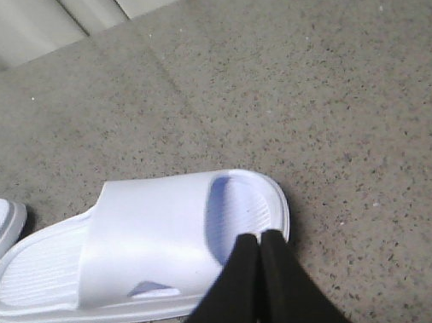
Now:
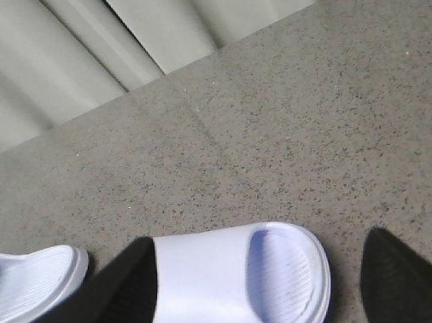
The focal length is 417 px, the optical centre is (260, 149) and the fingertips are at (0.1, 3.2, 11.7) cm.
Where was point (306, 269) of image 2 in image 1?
[266, 215]
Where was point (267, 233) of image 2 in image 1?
[229, 180]
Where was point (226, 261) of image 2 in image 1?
[186, 205]
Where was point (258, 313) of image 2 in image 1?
[216, 256]
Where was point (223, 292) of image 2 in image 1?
[181, 236]
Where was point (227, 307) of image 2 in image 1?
[184, 249]
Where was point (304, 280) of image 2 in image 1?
[263, 226]
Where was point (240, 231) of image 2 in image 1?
[201, 177]
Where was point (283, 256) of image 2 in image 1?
[243, 202]
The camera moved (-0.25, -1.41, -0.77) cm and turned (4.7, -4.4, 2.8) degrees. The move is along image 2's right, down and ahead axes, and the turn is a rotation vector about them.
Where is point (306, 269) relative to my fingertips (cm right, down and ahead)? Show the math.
In image 1: (266, 215)
Lens distortion: small
Without the rotation = (266, 215) rotated by (-4.7, 4.4, -2.8) degrees = (303, 250)
Parallax in y = 250 - 269 = -19 px
Pixels from centre = 250 - 149 = 101 px
Depth = (focal length * move down - pixels from centre * move ahead) / parallax = (417 * (-1.41) - 101 * (-0.77)) / (-19) = (-587.97 - (-77.77)) / (-19) = -510.2 / (-19) = 26.9 cm
Right of the camera = (x - centre x) * depth / focal length = (306 - 260) * 26.9 / 417 = 3.0 cm
Down from the camera = (y - centre y) * depth / focal length = (269 - 149) * 26.9 / 417 = 7.7 cm
From the fingertips = (right, down, depth) - fingertips = (3.0, 7.7, 26.9) - (0.1, 3.2, 11.7) = (2.9, 4.5, 15.2) cm
If I closed now, would that point be between the fingertips? no
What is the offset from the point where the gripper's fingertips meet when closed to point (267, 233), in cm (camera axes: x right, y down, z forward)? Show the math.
In image 1: (229, 180)
Lens distortion: small
Without the rotation = (229, 180) rotated by (-4.7, 4.4, -2.8) degrees = (263, 215)
Parallax in y = 215 - 233 = -18 px
Pixels from centre = 215 - 149 = 66 px
Depth = (focal length * move down - pixels from centre * move ahead) / parallax = (417 * (-1.41) - 66 * (-0.77)) / (-18) = (-587.97 - (-50.82)) / (-18) = -537.15 / (-18) = 29.8 cm
Right of the camera = (x - centre x) * depth / focal length = (267 - 260) * 29.8 / 417 = 0.5 cm
Down from the camera = (y - centre y) * depth / focal length = (233 - 149) * 29.8 / 417 = 6.0 cm
From the fingertips = (right, down, depth) - fingertips = (0.5, 6.0, 29.8) - (0.1, 3.2, 11.7) = (0.4, 2.8, 18.1) cm
If I closed now, would that point be between the fingertips? no
